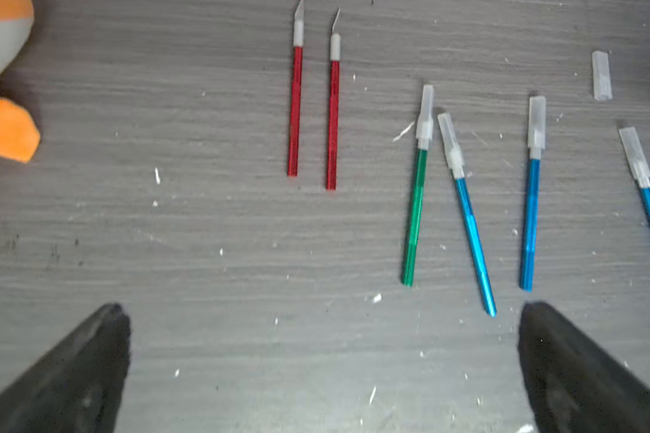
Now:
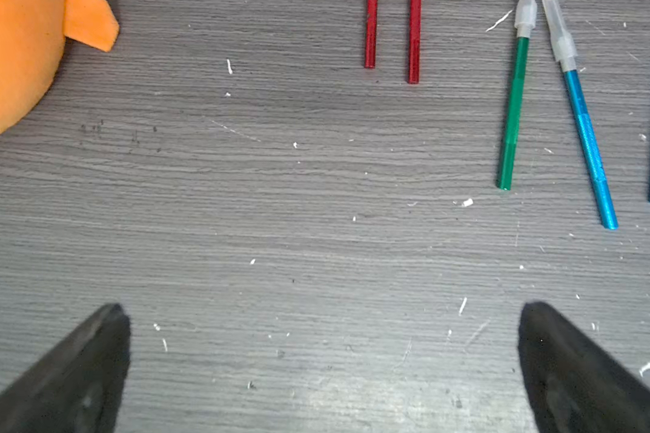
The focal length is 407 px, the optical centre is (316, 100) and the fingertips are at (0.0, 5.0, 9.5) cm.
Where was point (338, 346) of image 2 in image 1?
out of view
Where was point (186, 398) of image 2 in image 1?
out of view
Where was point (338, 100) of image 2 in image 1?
[263, 206]
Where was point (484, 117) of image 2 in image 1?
[391, 219]
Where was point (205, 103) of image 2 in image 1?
[131, 213]
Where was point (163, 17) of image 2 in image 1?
[89, 125]
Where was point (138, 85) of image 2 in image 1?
[59, 196]
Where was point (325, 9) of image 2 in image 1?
[251, 120]
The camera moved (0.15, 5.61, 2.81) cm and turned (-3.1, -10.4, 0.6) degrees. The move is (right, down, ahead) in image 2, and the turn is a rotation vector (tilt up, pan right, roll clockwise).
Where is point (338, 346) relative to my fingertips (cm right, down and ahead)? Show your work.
In image 1: out of view, so can't triangulate
Estimated depth ≈ 24.5 cm
Right of the camera ≈ 1.3 cm
Down from the camera ≈ 13.9 cm
From the fingertips = (right, down, depth) - fingertips = (1.3, 13.9, 24.5) - (0.0, 5.0, 9.5) = (1.3, 8.9, 15.0) cm
Between the fingers? no
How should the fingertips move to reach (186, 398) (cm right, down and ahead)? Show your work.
In image 1: out of view, so can't triangulate
Estimated depth ≈ 24.2 cm
Right of the camera ≈ -7.8 cm
Down from the camera ≈ 16.6 cm
From the fingertips = (right, down, depth) - fingertips = (-7.8, 16.6, 24.2) - (0.0, 5.0, 9.5) = (-7.8, 11.6, 14.7) cm
Between the fingers? no
